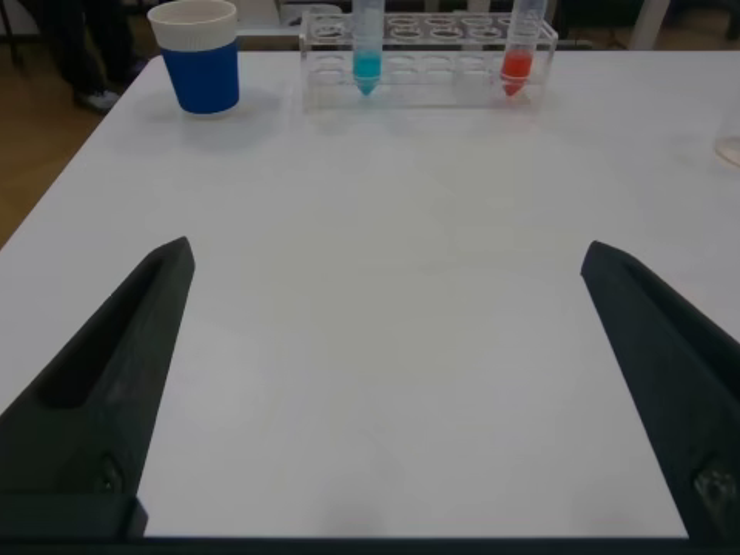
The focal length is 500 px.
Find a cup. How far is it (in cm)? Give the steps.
Pixel: (201, 43)
Edges: (163, 58), (236, 56)
Apparent size = √((236 − 163)² + (58 − 56)²) = 73 px
Real size ≈ 6.4 cm
Depth = focal length × real size / apparent size = 500 × 6.4 / 73 = 43.8 cm
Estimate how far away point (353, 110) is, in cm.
49.7
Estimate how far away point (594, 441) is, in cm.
24.1
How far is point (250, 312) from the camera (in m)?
0.302
